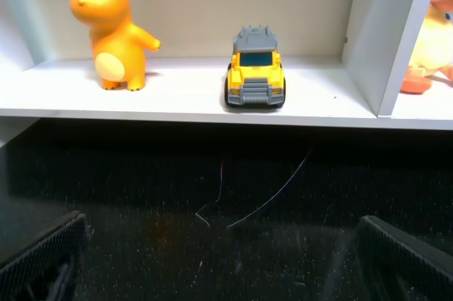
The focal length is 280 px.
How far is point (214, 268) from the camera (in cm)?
24.7
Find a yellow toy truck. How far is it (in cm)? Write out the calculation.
Location: (255, 86)
Opposite edges: (229, 67), (282, 67)
Size in the image = 282 − 229 = 53 px
Actual size ≈ 5.3 cm
Distance from the camera = focal length × actual size ÷ size in the image = 280 × 5.3 ÷ 53 = 28.0 cm
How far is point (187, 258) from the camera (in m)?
0.257
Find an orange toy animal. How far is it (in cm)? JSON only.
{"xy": [120, 40], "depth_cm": 32.7}
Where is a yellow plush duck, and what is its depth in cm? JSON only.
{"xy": [436, 43], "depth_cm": 29.6}
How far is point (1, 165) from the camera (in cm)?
40.7
